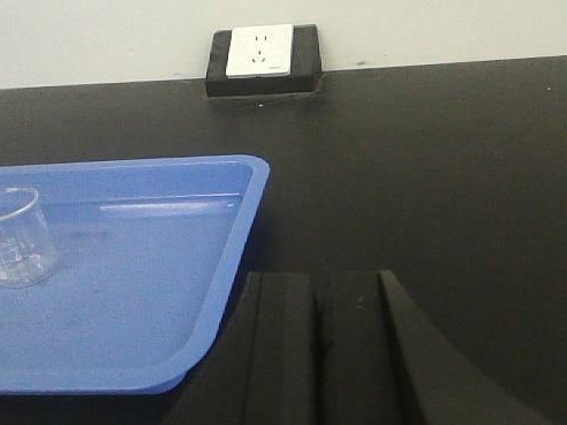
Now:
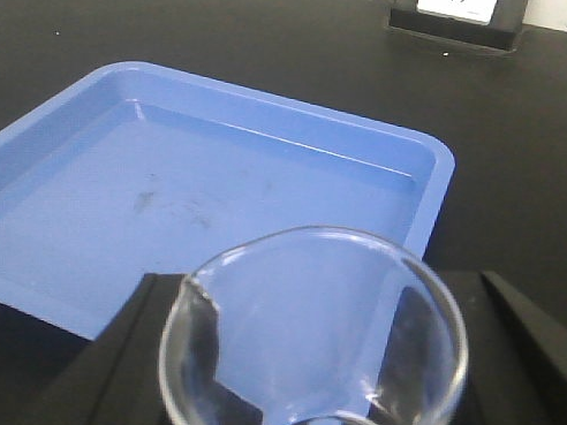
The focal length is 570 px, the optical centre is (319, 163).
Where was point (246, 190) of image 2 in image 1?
[81, 246]
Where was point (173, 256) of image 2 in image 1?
[10, 317]
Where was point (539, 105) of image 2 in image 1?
[344, 122]
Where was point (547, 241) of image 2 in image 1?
[362, 209]
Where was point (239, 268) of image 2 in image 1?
moved
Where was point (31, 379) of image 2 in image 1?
out of view
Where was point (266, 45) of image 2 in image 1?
[92, 136]
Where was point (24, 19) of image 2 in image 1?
out of view
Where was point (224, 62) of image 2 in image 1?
[50, 158]
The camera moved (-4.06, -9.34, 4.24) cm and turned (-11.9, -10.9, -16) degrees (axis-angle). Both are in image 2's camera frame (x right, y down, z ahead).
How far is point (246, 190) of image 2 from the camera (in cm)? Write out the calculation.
In image 1: (81, 246)
Lens distortion: small
With the camera's turn undone = (81, 246) rotated by (11.9, 10.9, 16) degrees = (202, 76)
Disparity in y = 76 - 190 = -114 px
Pixels from centre = 76 - 163 = -87 px
Depth = (focal length × move down - pixels from centre × move ahead) / disparity = (570 × (-9.34) - (-87) × 4.24) / (-114) = (-5323.8 - (-368.88)) / (-114) = -4954.92 / (-114) = 43.5 cm
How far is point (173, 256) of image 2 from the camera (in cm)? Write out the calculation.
In image 1: (10, 317)
Lens distortion: small
With the camera's turn undone = (10, 317) rotated by (11.9, 10.9, 16) degrees = (131, 122)
Disparity in y = 122 - 256 = -134 px
Pixels from centre = 122 - 163 = -41 px
Depth = (focal length × move down - pixels from centre × move ahead) / disparity = (570 × (-9.34) - (-41) × 4.24) / (-134) = (-5323.8 - (-173.84)) / (-134) = -5149.96 / (-134) = 38.4 cm
